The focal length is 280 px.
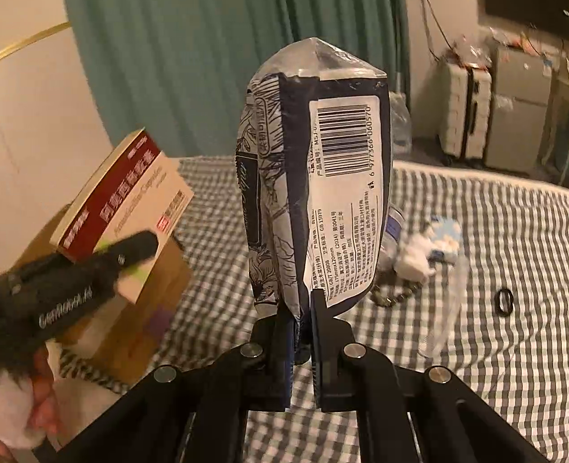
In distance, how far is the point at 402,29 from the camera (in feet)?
4.483

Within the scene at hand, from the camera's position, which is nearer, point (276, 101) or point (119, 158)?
point (276, 101)

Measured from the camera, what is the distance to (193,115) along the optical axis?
1.111 metres

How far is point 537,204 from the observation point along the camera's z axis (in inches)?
13.53

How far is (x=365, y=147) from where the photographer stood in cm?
10.2

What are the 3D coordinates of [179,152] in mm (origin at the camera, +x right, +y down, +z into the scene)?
(-455, -335, 1105)

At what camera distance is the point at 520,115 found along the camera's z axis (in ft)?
3.486

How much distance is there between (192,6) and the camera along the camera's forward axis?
0.918 metres

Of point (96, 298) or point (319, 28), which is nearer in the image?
point (96, 298)

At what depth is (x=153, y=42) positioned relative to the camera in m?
0.814

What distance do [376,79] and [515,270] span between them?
38.8cm

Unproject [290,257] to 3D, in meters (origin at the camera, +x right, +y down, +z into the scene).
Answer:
(0.002, 0.009, 0.100)

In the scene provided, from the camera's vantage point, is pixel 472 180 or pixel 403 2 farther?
pixel 403 2

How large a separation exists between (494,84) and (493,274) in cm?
144.4

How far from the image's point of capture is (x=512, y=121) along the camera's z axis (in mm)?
1110

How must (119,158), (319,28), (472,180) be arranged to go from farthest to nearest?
(319,28), (472,180), (119,158)

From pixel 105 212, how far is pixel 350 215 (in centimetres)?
16.1

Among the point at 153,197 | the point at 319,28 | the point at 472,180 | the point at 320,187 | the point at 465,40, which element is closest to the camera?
the point at 320,187

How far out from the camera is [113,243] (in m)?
0.168

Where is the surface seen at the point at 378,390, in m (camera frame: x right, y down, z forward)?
(0.024, 0.041, 0.060)

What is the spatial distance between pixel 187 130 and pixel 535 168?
2126 mm

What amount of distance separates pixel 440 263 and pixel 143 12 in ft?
4.067

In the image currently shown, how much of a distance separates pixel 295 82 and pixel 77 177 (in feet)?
2.853
